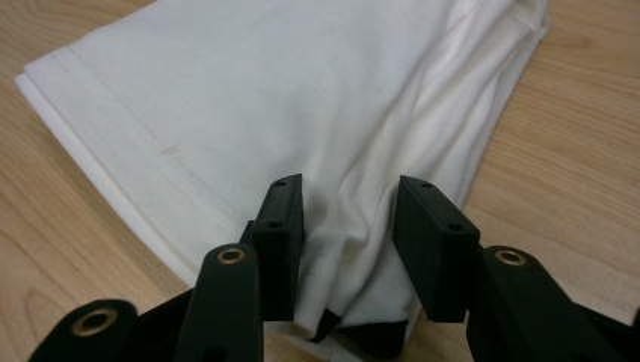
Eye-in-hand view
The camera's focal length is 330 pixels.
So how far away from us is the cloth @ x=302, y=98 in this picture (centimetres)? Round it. It's 13 centimetres away.
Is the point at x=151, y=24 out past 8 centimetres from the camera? yes
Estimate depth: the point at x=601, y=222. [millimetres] Approximately 108 millimetres.
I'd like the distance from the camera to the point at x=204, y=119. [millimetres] The camera is 126 millimetres from the point at x=204, y=119.
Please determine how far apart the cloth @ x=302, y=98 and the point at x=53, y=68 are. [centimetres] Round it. Around 11 centimetres.
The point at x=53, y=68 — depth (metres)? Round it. Around 0.14 metres.
